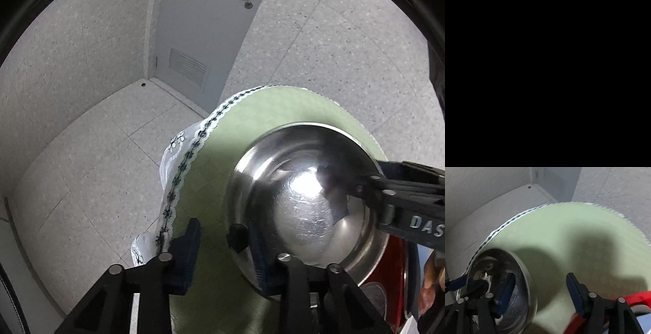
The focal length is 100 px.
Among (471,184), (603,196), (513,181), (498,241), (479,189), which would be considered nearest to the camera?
(498,241)

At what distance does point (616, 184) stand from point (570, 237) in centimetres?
69.2

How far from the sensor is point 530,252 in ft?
0.583

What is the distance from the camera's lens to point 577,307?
3.13 inches

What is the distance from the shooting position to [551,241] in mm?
187

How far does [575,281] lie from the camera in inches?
3.82

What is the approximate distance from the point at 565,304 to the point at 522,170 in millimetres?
1633

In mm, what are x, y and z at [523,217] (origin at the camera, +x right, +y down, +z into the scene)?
(-46, -62, 187)

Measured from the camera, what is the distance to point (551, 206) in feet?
0.652

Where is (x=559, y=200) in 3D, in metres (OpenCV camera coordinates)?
(0.156, -0.663, 1.267)

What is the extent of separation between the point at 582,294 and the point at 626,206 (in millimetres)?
793

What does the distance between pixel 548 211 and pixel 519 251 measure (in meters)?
0.096

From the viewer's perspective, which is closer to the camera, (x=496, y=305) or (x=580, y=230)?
(x=496, y=305)

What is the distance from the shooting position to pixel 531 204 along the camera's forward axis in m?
1.280

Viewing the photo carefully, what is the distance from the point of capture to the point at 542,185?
52.70 inches

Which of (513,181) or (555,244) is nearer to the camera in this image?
(555,244)

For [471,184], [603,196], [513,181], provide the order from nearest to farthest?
[603,196] → [471,184] → [513,181]

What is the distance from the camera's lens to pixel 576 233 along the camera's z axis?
196 millimetres

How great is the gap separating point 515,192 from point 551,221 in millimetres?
1499

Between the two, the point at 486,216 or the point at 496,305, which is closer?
the point at 496,305

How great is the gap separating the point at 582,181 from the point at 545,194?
2.410 ft

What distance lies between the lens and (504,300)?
76 millimetres

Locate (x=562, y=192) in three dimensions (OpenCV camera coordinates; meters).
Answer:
(0.185, -0.691, 1.110)
